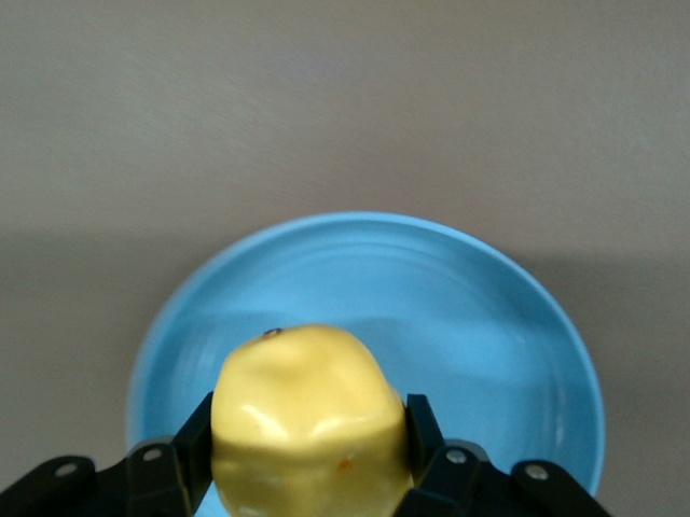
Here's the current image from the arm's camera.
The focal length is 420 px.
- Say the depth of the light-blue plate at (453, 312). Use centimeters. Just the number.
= 17.9
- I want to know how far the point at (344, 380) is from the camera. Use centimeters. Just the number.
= 12.8
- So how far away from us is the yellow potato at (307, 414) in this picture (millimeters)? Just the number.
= 121
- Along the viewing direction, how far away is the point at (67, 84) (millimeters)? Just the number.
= 178
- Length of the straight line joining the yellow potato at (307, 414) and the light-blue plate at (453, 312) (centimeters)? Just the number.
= 8.4
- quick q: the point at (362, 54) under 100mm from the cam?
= no
